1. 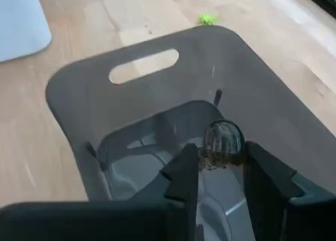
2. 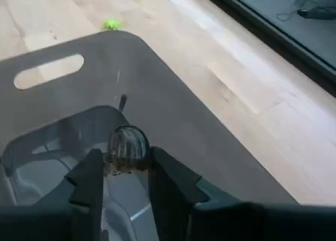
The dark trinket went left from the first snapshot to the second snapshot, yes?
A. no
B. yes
B
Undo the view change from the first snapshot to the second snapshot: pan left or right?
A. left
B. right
A
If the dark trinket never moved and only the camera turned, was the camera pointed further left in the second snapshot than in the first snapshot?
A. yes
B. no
B
